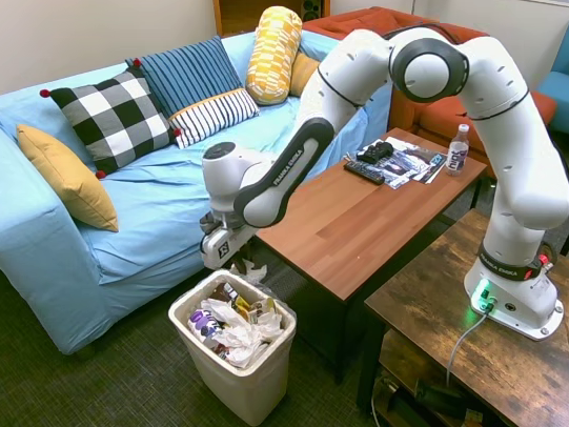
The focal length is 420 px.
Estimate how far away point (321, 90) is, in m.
0.745
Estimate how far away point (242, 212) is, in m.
0.791
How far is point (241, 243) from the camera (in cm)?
96.7
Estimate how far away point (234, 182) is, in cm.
85.6
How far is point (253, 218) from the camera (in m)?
0.788
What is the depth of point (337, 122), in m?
0.756
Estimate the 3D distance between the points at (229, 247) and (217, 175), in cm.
18.6
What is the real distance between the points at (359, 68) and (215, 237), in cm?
46.4
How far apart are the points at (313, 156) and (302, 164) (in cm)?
2.6
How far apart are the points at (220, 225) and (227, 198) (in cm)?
7.3
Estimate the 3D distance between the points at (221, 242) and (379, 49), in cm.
51.3
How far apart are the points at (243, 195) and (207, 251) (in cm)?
19.0
